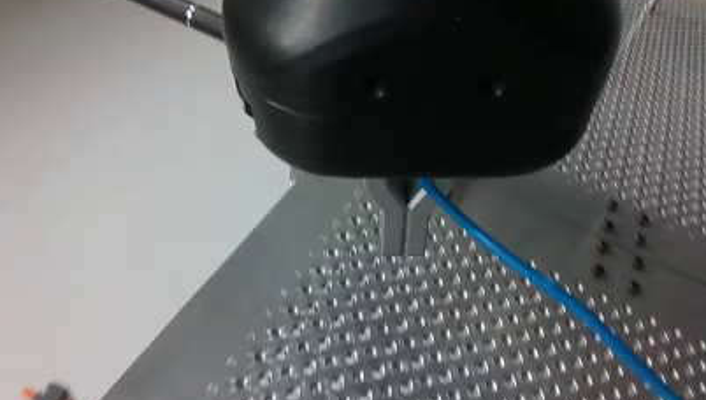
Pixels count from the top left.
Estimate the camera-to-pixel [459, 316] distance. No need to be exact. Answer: Somewhere near 0.38 m.
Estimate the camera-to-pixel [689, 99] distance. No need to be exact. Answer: Somewhere near 0.66 m.
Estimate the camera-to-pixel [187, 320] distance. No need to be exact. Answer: Somewhere near 0.34 m.
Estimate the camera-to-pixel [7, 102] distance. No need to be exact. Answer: Somewhere near 0.48 m.
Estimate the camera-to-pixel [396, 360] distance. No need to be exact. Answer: Somewhere near 0.35 m.
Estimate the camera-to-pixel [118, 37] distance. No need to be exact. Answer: Somewhere near 0.59 m.
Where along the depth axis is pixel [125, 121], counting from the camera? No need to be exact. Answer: Looks like 0.49 m.
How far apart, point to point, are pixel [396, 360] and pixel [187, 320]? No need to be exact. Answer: About 0.14 m, straight-line.
